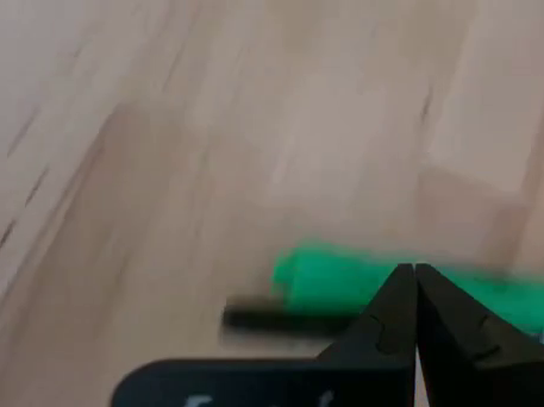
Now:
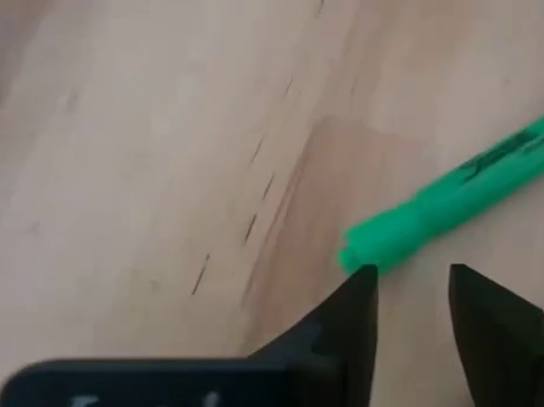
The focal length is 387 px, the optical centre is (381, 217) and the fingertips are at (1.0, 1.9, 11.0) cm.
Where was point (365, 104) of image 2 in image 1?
[190, 91]
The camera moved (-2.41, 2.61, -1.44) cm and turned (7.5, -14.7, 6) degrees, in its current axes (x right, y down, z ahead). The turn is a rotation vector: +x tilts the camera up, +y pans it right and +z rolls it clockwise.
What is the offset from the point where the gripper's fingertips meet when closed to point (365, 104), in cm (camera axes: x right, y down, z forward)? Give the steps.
Match in image 1: (190, 91)
Lens distortion: small
With the camera's turn undone = (190, 91) rotated by (-7.5, 14.7, -6) degrees = (297, 167)
Disparity in x = 297 - 365 = -68 px
Pixels from centre = 297 - 381 = -84 px
Depth = (focal length * move right - pixels from centre * move ahead) / disparity = (387 * (-2.41) - (-84) * (-1.44)) / (-68) = (-932.67 - 120.96) / (-68) = -1053.63 / (-68) = 15.5 cm
Right of the camera = (x - centre x) * depth / focal length = (365 - 381) * 15.5 / 387 = -0.6 cm
Down from the camera = (y - centre y) * depth / focal length = (104 - 217) * 15.5 / 387 = -4.5 cm
From the fingertips = (right, down, depth) - fingertips = (-0.6, -4.5, 15.5) - (1.0, 1.9, 11.0) = (-1.6, -6.4, 4.5) cm
Would the fingertips close on that exact spot? no
